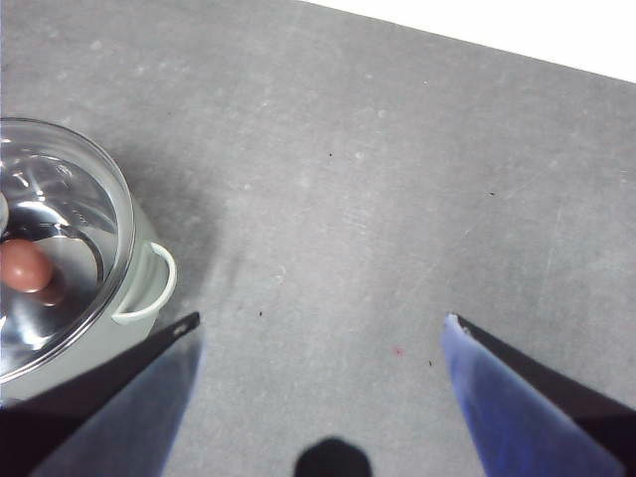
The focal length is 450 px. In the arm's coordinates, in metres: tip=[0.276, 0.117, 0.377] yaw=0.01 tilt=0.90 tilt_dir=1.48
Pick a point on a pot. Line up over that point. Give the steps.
Pot: at (140, 288)
Going straight down, the gripper lands at: (274, 442)
Offset right in the picture ≈ -0.126 m
Offset up in the picture ≈ 0.108 m
Picture right, in the arm's axes = (cos(yaw), sin(yaw)) = (cos(0.01), sin(0.01)) = (1.000, 0.010)
Picture up, in the arm's axes = (-sin(yaw), cos(yaw)) = (-0.010, 1.000)
Move = offset right * picture right + offset up * picture up = -0.126 * (1.000, 0.010) + 0.108 * (-0.010, 1.000) = (-0.127, 0.107) m
Target = tip + move = (0.276, 0.117) + (-0.127, 0.107) = (0.149, 0.224) m
Distance to move = sqrt((-0.127)^2 + 0.107^2) = 0.166 m
Lined up before the move (within 0.02 m)? 0.166 >= 0.02, so no
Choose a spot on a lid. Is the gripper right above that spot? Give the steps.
Lid: at (70, 209)
Going straight down, the gripper lands at: (274, 442)
Offset right in the picture ≈ -0.228 m
Offset up in the picture ≈ 0.211 m
Picture right, in the arm's axes = (cos(yaw), sin(yaw)) = (cos(0.01), sin(0.01)) = (1.000, 0.010)
Picture up, in the arm's axes = (-sin(yaw), cos(yaw)) = (-0.010, 1.000)
Move = offset right * picture right + offset up * picture up = -0.228 * (1.000, 0.010) + 0.211 * (-0.010, 1.000) = (-0.230, 0.209) m
Target = tip + move = (0.276, 0.117) + (-0.230, 0.209) = (0.046, 0.326) m
Distance to move = sqrt((-0.230)^2 + 0.209^2) = 0.311 m
Lined up (within 0.02 m)? 0.311 >= 0.02, so no
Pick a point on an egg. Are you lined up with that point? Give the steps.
Egg: at (25, 264)
Going straight down, the gripper lands at: (274, 442)
Offset right in the picture ≈ -0.234 m
Offset up in the picture ≈ 0.132 m
Picture right, in the arm's axes = (cos(yaw), sin(yaw)) = (cos(0.01), sin(0.01)) = (1.000, 0.010)
Picture up, in the arm's axes = (-sin(yaw), cos(yaw)) = (-0.010, 1.000)
Move = offset right * picture right + offset up * picture up = -0.234 * (1.000, 0.010) + 0.132 * (-0.010, 1.000) = (-0.235, 0.130) m
Target = tip + move = (0.276, 0.117) + (-0.235, 0.130) = (0.041, 0.247) m
Distance to move = sqrt((-0.235)^2 + 0.130^2) = 0.269 m
Lined up (within 0.02 m)? 0.269 >= 0.02, so no
